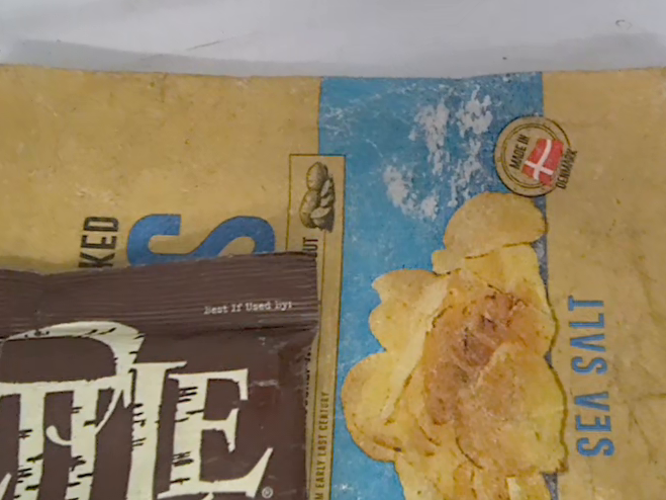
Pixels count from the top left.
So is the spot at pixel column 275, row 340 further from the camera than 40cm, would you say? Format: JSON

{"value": false}

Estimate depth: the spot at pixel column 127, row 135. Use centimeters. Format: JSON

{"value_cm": 26.6}

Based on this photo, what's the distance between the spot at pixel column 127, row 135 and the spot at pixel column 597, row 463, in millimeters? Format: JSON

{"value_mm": 201}

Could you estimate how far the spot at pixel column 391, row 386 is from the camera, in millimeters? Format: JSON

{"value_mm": 241}

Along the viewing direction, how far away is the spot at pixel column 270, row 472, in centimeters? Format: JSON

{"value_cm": 22.0}

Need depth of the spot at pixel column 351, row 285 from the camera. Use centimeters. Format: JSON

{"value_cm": 24.8}

